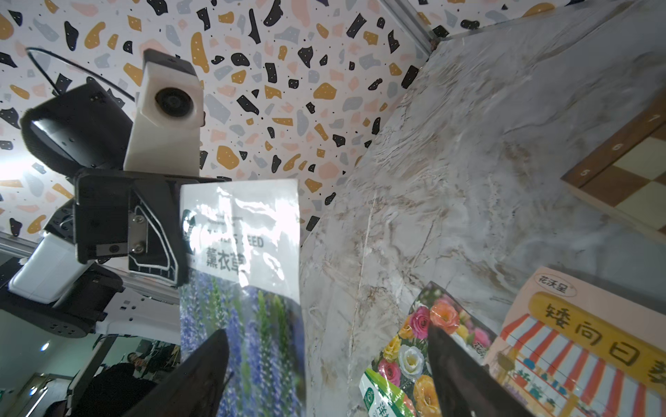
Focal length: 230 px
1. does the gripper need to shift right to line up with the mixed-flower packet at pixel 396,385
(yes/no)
Yes.
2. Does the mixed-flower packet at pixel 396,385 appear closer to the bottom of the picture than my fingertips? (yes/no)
Yes.
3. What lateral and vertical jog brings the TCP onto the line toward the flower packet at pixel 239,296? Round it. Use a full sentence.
To center the flower packet at pixel 239,296 on the tool axis, the gripper moves 0.04 meters left and 0.01 meters up.
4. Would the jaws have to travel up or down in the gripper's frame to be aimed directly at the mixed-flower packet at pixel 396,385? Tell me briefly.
Move down.
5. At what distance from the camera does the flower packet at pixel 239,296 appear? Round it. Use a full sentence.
From the viewpoint of this photo, the flower packet at pixel 239,296 is 0.10 meters away.
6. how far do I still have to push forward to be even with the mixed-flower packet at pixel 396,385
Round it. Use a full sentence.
The mixed-flower packet at pixel 396,385 lies ahead of the gripper tips, along the gripper axis, by 0.10 meters.
